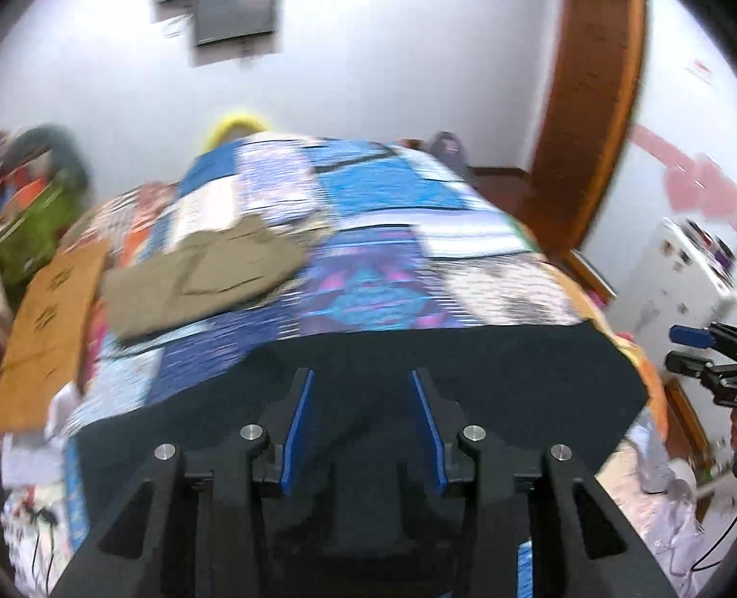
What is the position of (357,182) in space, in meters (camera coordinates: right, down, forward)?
(-0.023, -0.251, 0.605)

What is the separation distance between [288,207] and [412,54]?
1424 millimetres

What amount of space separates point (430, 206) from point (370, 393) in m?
0.386

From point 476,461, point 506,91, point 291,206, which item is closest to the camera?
point 476,461

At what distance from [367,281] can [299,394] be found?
11.38 inches

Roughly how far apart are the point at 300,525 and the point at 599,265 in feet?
5.296

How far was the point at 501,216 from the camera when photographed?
1.805 feet

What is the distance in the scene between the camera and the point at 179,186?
0.668m

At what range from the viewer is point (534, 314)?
15.34 inches

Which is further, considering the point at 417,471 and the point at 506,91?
the point at 506,91

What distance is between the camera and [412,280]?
15.78 inches

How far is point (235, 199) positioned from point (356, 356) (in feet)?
1.617

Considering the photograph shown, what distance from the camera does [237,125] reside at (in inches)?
47.46

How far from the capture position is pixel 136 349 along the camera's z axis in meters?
0.322

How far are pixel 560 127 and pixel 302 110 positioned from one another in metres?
1.763

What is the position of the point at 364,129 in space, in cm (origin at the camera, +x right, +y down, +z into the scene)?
(-1.7, -97.3, 151.7)

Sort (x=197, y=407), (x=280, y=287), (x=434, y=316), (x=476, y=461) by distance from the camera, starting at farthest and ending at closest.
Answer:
(x=280, y=287) → (x=434, y=316) → (x=197, y=407) → (x=476, y=461)

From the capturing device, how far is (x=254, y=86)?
110.7 centimetres

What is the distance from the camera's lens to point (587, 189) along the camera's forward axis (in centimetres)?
150.4

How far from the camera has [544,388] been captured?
0.237 meters

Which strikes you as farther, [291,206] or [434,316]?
[291,206]

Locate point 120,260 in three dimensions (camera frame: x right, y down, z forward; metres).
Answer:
(-0.693, -0.111, 0.615)

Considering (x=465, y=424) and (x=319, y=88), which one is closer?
(x=465, y=424)
